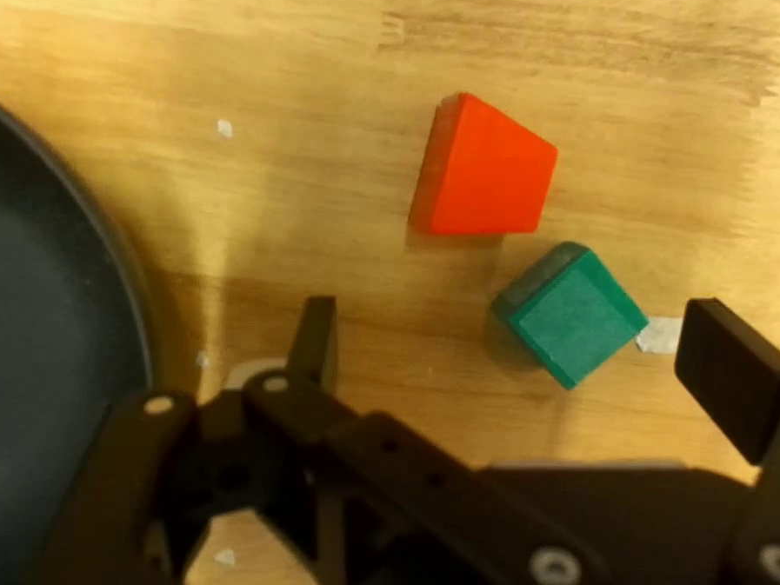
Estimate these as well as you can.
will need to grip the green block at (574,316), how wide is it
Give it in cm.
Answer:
From the image, the width of the green block at (574,316) is estimated at 3.5 centimetres.
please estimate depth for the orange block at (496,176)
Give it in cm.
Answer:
The orange block at (496,176) has a depth from the camera of 17.5 centimetres.
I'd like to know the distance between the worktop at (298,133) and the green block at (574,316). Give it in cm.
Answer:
From the worktop at (298,133) to the green block at (574,316) it is 10.6 centimetres.
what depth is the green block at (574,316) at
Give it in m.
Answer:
In camera coordinates, the green block at (574,316) has a depth of 0.198 metres.
